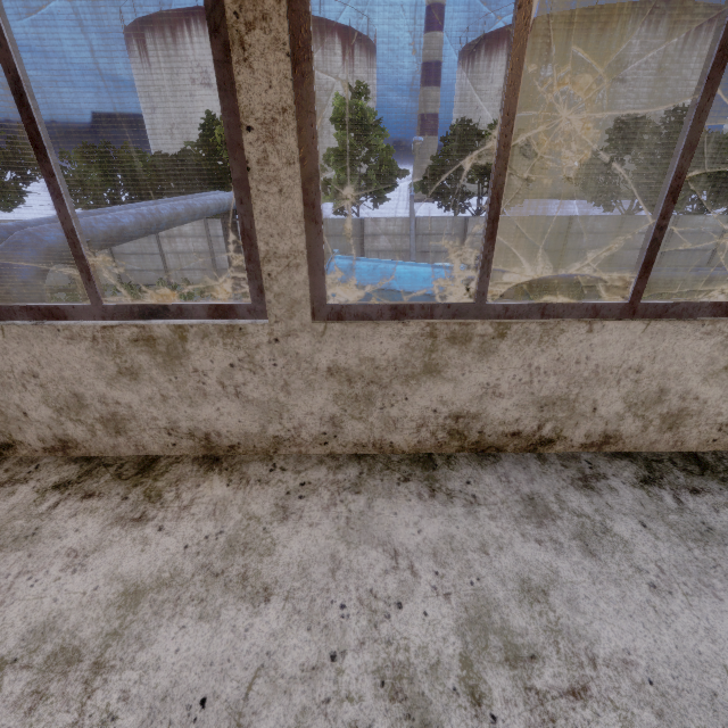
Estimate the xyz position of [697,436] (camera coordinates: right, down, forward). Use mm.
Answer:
(1863, 403, 2031)

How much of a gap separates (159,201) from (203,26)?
79547 millimetres

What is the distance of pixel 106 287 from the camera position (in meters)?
21.7

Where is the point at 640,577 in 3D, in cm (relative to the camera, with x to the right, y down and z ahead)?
(110, 85, 145)

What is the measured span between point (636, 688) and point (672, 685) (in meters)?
0.12

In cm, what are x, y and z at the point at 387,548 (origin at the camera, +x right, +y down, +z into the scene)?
(10, 79, 156)

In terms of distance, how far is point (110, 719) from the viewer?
3.55ft

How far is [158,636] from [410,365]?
1.44 metres

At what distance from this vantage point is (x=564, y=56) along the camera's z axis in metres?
67.8

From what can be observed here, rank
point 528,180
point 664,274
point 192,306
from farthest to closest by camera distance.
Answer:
point 528,180 > point 664,274 > point 192,306

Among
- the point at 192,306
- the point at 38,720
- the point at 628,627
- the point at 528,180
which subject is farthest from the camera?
the point at 528,180

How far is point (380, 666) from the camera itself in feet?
3.92

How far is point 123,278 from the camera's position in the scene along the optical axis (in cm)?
2173

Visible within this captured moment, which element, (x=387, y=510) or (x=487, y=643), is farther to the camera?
(x=387, y=510)

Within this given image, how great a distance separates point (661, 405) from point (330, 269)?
1434cm

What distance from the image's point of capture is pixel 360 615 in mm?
1327

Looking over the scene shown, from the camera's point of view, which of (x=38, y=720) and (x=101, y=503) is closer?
(x=38, y=720)

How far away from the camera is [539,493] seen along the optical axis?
1822 mm

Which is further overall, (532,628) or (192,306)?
(192,306)

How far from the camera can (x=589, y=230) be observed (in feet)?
67.4

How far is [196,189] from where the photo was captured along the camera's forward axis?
2269 centimetres

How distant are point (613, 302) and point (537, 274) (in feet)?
63.2

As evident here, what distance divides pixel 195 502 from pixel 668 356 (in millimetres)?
2437
